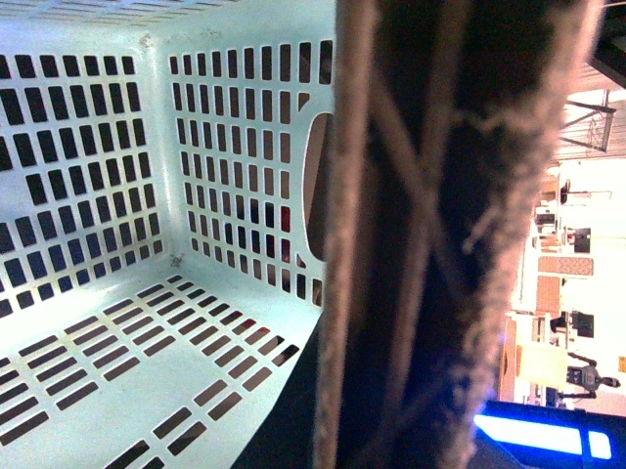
Operator: Of the spot at pixel (258, 244) and the spot at pixel (293, 178), which sits deeper in the scene?
Robot: The spot at pixel (258, 244).
Operator: Need to know the nearer one: the spot at pixel (151, 312) or the spot at pixel (177, 32).
Robot: The spot at pixel (177, 32).
Operator: distance from the spot at pixel (293, 178) to the spot at pixel (130, 97)?
Robot: 5.7 inches.
